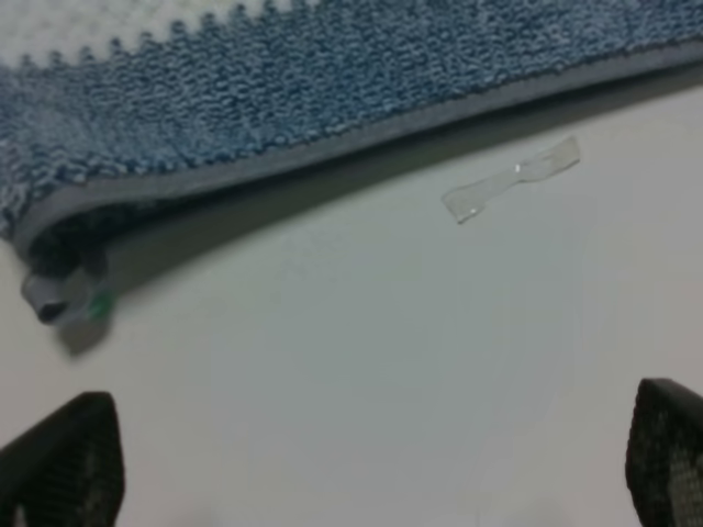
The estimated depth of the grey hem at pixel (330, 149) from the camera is 7.2 inches.
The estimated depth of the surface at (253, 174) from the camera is 7.0 inches.
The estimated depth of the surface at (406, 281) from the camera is 7.8 inches.
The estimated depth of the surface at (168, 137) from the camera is 7.0 inches.
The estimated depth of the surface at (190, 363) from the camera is 7.5 inches.
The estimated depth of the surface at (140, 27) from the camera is 7.1 inches.
